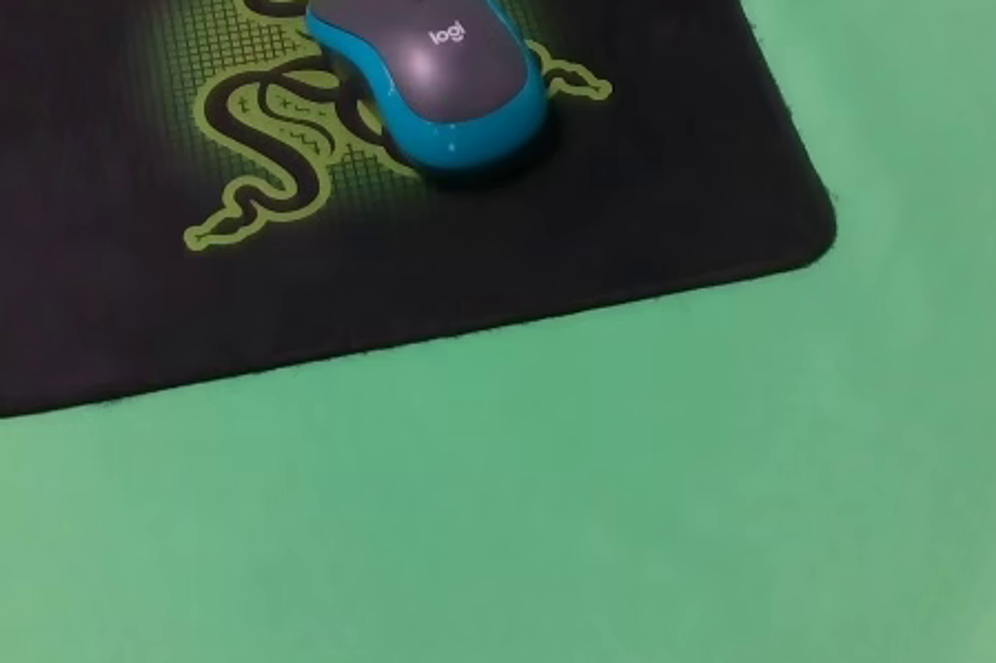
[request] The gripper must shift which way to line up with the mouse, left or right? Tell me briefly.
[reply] That's left.
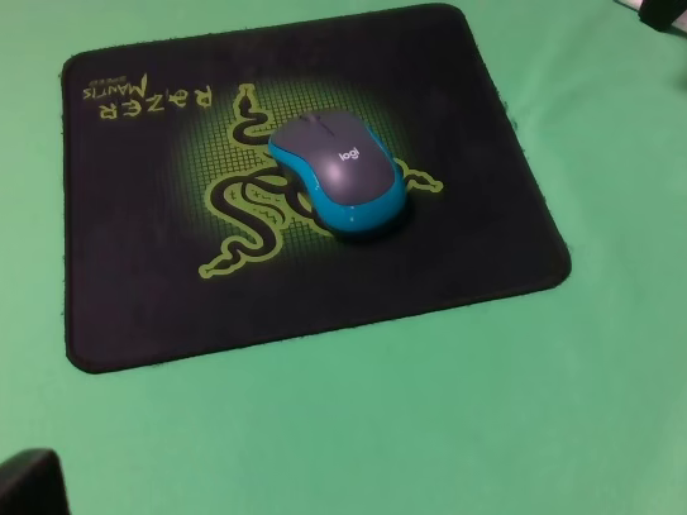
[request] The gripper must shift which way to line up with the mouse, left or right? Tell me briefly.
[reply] That's left.
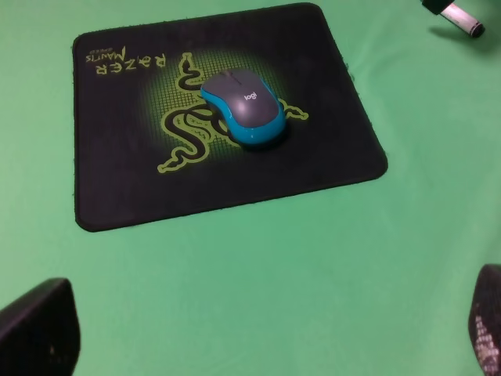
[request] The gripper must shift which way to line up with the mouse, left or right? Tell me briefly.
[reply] That's left.
